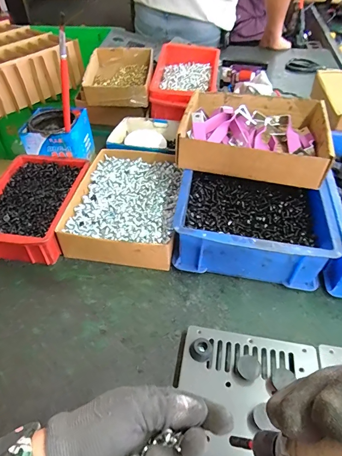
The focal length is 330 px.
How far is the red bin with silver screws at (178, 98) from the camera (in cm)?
72.1
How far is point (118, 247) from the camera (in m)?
0.50
